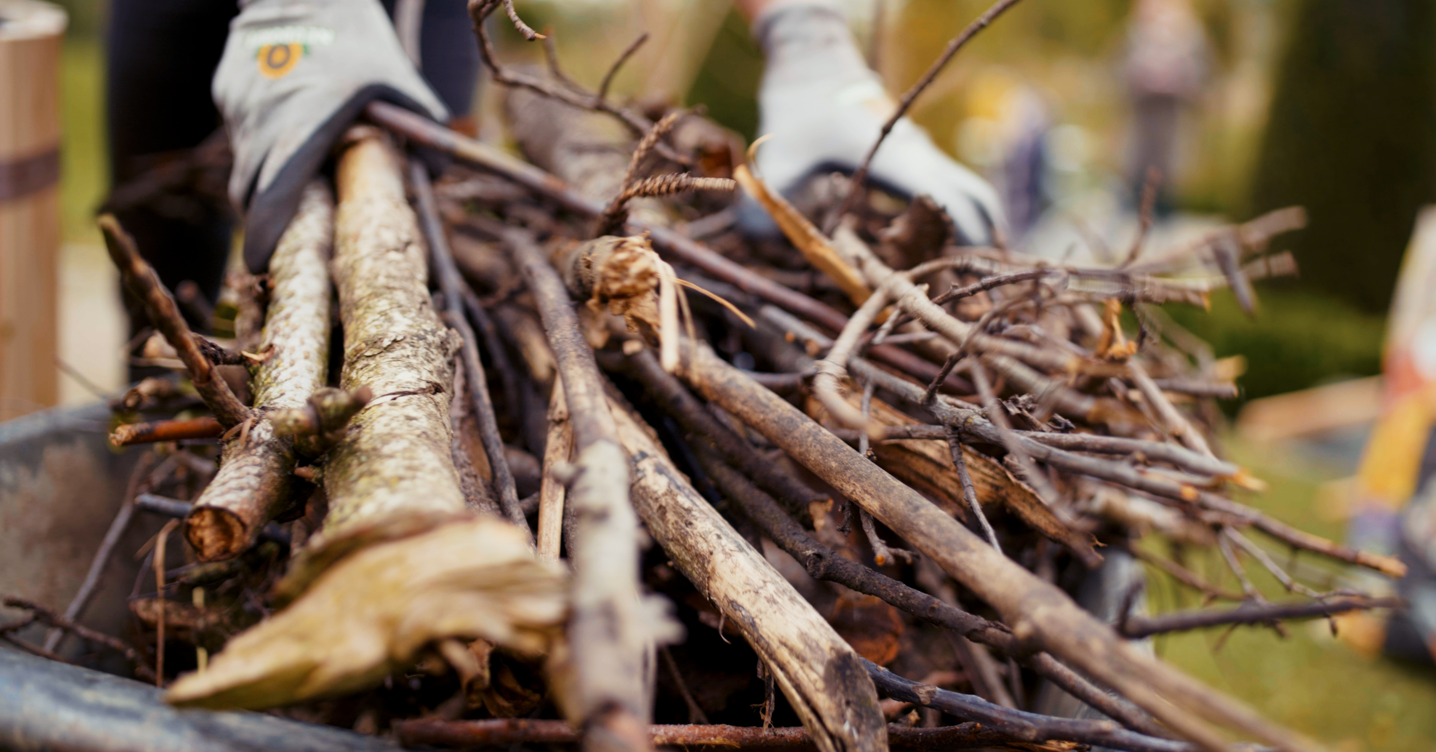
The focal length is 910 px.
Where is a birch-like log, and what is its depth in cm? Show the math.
Pixel: (385, 364)
Endpoints: (376, 131), (385, 537)
Size in pixels = sqrt((385 - 376)^2 + (537 - 131)^2) = 406 px
True size ≈ 17.0 cm
Distance = focal length * true size / size in pixels = 910 * 17.0 / 406 = 38.1 cm
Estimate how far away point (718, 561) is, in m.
0.38
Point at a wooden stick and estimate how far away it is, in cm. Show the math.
Pixel: (636, 226)
Endpoints: (369, 105), (934, 368)
Size in pixels = sqrt((934 - 369)^2 + (368 - 105)^2) = 623 px
True size ≈ 37.1 cm
Distance = focal length * true size / size in pixels = 910 * 37.1 / 623 = 54.2 cm
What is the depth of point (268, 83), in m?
0.55
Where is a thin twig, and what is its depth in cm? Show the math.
Pixel: (467, 347)
Endpoints: (412, 160), (519, 528)
Size in pixels = sqrt((519 - 412)^2 + (528 - 160)^2) = 383 px
True size ≈ 19.9 cm
Distance = focal length * true size / size in pixels = 910 * 19.9 / 383 = 47.3 cm
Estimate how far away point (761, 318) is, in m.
0.56
